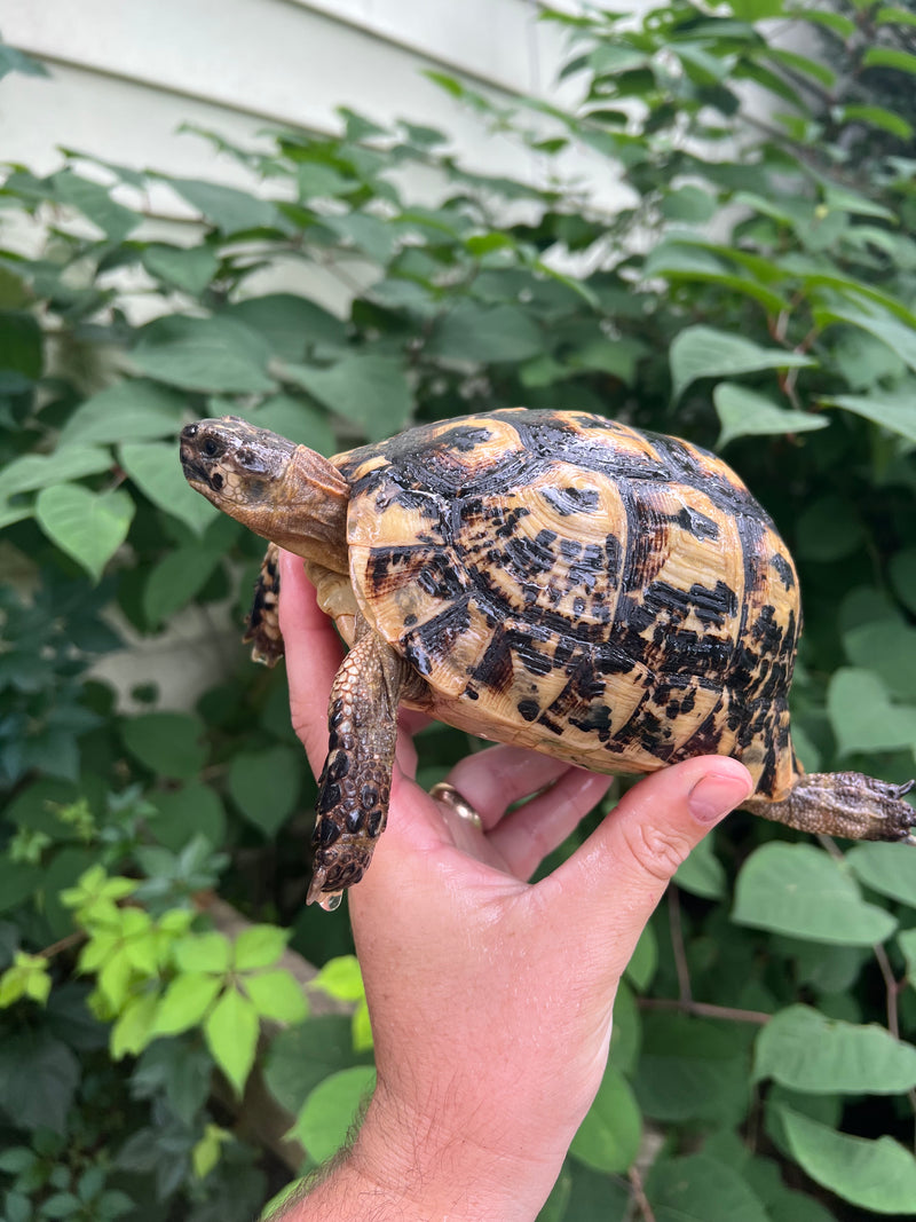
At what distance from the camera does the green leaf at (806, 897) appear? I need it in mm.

442 mm.

